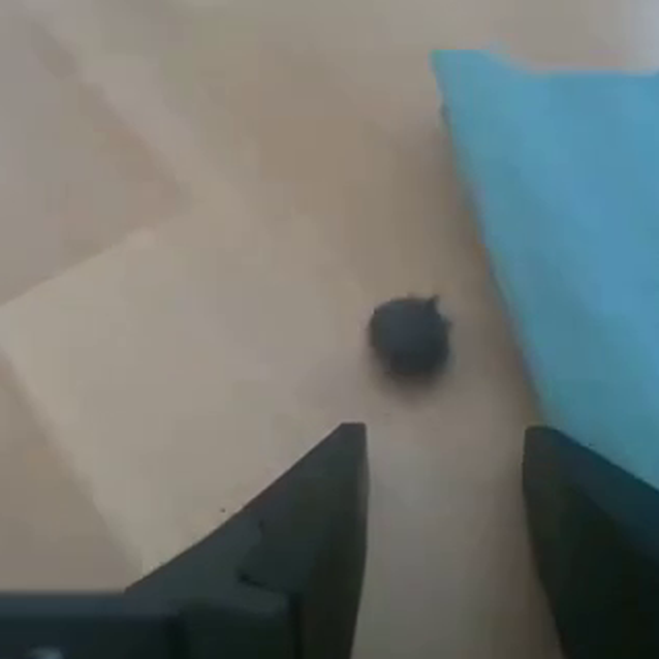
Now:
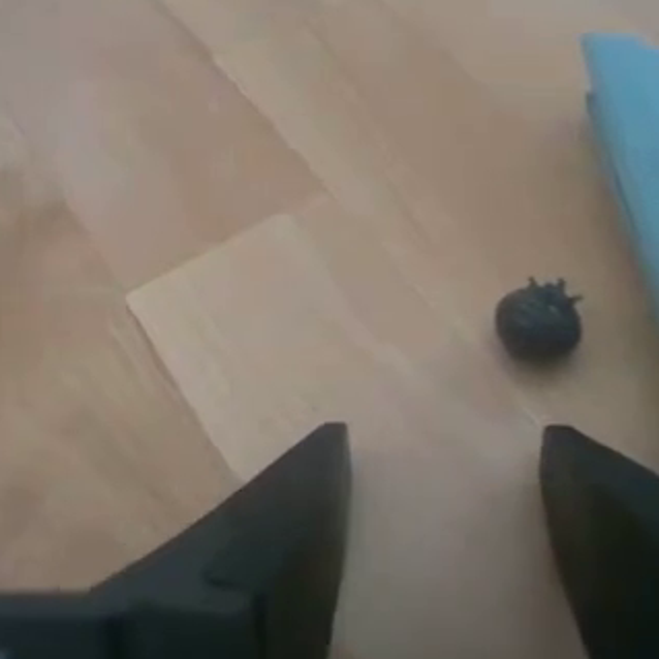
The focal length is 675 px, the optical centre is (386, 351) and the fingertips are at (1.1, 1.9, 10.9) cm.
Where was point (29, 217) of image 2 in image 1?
out of view
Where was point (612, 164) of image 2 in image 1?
[470, 174]
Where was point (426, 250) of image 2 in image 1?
[294, 265]
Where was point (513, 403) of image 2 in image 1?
[390, 421]
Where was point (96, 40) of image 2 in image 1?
out of view
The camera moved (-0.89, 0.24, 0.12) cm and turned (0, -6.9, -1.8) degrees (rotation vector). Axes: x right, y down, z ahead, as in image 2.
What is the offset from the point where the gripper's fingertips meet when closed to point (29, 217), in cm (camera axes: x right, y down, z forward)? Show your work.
Same point in image 1: out of view, so can't triangulate
Depth ≈ 13.8 cm
Right of the camera = (x - centre x) × depth / focal length = (29 - 386) × 13.8 / 675 = -7.3 cm
Down from the camera = (y - centre y) × depth / focal length = (217 - 351) × 13.8 / 675 = -2.7 cm
From the fingertips = (right, down, depth) - fingertips = (-7.3, -2.7, 13.8) - (1.1, 1.9, 10.9) = (-8.4, -4.6, 2.9) cm
Between the fingers? no
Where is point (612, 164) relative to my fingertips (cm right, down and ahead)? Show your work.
Same point in image 1: (470, 174)
Lens distortion: small
Without the rotation = (470, 174) rotated by (0, 6.9, 1.8) degrees = (560, 174)
Disparity in x = 560 - 612 = -52 px
Pixels from centre = 560 - 386 = 174 px
Depth = (focal length × move right - pixels from centre × move ahead) / disparity = (675 × (-0.89) - 174 × 0.12) / (-52) = (-600.75 - 20.88) / (-52) = -621.63 / (-52) = 12.0 cm
Right of the camera = (x - centre x) × depth / focal length = (612 - 386) × 12.0 / 675 = 4.0 cm
Down from the camera = (y - centre y) × depth / focal length = (164 - 351) × 12.0 / 675 = -3.3 cm
From the fingertips = (right, down, depth) - fingertips = (4.0, -3.3, 12.0) - (1.1, 1.9, 10.9) = (2.9, -5.2, 1.1) cm
Between the fingers? no
